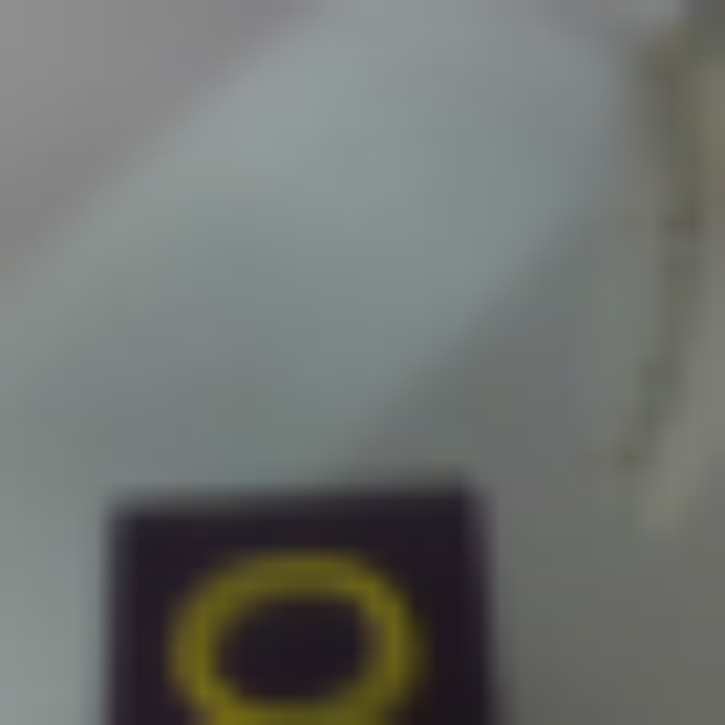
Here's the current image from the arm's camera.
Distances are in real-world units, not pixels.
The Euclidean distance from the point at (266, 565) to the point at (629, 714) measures 0.05 meters.
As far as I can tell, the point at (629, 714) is 0.21 meters from the camera.
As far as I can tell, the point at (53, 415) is 0.23 meters from the camera.
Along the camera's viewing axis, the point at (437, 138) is 0.25 meters out.
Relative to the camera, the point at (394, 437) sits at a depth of 0.23 meters.
